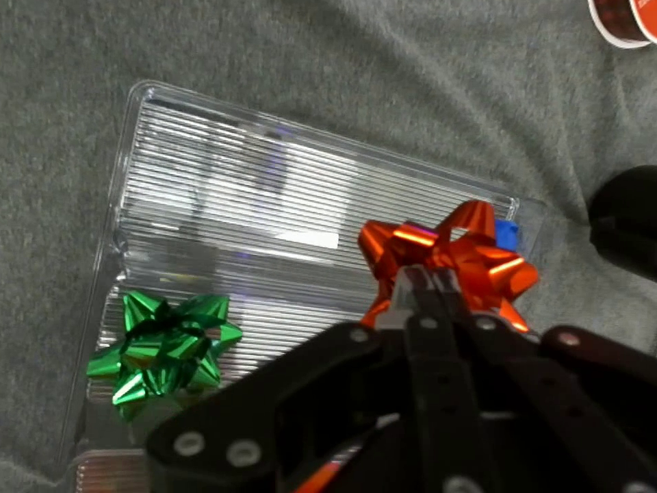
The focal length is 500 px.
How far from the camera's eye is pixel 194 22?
24.2cm

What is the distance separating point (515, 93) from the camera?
323 millimetres

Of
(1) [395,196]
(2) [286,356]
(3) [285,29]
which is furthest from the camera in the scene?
(1) [395,196]

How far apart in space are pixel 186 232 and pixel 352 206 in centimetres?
9.7

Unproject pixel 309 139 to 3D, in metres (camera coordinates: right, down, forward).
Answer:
(-0.010, -0.060, 0.280)

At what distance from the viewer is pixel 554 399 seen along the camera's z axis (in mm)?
91

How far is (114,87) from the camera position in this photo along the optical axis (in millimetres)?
238

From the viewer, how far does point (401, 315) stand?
0.468ft

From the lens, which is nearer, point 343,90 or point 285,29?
point 285,29

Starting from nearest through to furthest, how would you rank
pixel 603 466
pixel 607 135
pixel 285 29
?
1. pixel 603 466
2. pixel 285 29
3. pixel 607 135

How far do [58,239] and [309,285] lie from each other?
0.136 meters

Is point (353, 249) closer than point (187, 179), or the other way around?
point (187, 179)

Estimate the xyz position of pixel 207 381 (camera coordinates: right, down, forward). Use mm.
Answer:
(-52, 58, 218)

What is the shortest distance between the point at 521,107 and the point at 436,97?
0.216ft

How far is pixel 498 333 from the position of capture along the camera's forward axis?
0.403 ft

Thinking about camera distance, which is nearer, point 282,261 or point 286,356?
point 286,356

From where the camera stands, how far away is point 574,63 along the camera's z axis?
33.3 cm

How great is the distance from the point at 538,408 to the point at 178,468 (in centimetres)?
6.2

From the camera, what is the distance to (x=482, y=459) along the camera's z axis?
7.4 cm

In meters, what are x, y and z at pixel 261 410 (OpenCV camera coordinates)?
(-0.013, 0.031, 0.094)

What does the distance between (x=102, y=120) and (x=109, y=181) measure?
2.9 centimetres

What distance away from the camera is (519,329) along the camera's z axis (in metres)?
0.147

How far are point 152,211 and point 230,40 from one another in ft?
0.310
